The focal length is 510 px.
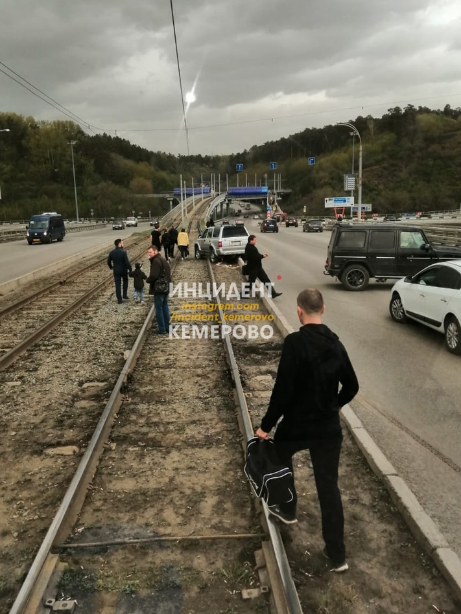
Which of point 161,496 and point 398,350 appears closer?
point 161,496

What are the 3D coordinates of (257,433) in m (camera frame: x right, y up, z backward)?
(0.19, -0.89, -3.63)

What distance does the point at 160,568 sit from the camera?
3.63 m

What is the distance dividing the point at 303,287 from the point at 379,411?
10.4 metres

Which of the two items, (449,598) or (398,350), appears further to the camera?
(398,350)

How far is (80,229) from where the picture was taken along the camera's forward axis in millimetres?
75764

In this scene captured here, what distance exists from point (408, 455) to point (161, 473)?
8.22 ft

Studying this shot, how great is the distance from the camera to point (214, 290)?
16.4 metres

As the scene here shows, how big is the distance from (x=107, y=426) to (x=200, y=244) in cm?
2259

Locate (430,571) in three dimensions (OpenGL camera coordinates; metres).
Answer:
(1.37, -1.82, -3.54)

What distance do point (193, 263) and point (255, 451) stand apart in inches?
899

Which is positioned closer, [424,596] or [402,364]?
[424,596]

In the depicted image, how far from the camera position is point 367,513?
13.9ft

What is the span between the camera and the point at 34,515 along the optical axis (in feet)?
14.3

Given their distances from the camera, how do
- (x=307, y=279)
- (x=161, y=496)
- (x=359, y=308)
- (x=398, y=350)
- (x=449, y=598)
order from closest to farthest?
(x=449, y=598)
(x=161, y=496)
(x=398, y=350)
(x=359, y=308)
(x=307, y=279)

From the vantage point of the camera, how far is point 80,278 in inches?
835

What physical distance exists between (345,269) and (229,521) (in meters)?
12.3

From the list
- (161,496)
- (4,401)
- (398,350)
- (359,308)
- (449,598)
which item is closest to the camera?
(449,598)

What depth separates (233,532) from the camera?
159 inches

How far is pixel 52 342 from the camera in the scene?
1045cm

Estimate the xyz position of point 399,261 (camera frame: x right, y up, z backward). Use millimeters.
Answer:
(5041, 1363, -15384)

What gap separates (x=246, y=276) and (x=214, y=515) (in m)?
15.7

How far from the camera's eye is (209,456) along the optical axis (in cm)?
537
